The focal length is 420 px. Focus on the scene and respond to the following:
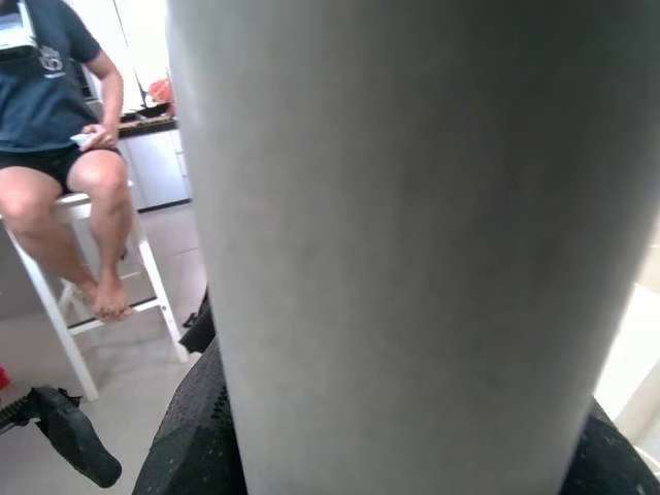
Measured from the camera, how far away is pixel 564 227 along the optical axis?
1.80 inches

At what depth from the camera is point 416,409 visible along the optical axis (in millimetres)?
55

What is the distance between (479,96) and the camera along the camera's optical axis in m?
0.041

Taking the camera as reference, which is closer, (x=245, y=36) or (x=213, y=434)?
(x=245, y=36)

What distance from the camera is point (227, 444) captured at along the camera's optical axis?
0.063m

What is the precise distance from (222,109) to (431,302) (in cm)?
3.2

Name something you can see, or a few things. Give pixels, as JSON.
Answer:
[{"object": "person", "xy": [51, 113]}]

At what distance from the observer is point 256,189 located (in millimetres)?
48

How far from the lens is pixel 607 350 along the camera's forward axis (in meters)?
0.058

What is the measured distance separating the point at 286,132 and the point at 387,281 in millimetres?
20

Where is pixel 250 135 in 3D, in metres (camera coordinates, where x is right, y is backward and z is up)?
(-0.009, -0.046, 0.011)

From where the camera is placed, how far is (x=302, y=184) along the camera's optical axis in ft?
0.150

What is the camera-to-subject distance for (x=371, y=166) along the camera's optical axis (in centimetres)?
4.4

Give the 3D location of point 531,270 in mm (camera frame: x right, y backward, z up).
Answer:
(23, -47, -3)

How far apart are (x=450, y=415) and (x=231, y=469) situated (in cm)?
3.3
